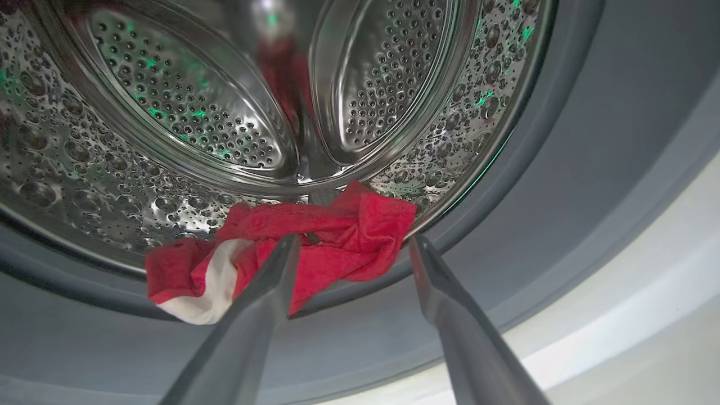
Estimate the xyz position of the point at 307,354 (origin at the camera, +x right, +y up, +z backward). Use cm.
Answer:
(-2.8, -8.5, -15.1)

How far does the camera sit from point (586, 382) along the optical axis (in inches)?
5.53

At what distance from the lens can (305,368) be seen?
0.15 m

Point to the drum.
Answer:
(169,113)

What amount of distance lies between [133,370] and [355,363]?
11.5cm

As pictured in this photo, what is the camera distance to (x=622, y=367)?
0.13 m

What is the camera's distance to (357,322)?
159mm

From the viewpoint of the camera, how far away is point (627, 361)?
130 mm

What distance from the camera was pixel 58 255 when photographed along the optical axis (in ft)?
0.53

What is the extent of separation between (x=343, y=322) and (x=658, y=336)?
0.505ft

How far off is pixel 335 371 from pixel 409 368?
0.125ft

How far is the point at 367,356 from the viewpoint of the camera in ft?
0.47

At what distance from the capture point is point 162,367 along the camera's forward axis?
0.15 metres

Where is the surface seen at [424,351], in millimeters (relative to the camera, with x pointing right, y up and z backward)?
(32, -75, -135)

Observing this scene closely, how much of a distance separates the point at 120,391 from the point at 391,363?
0.437ft
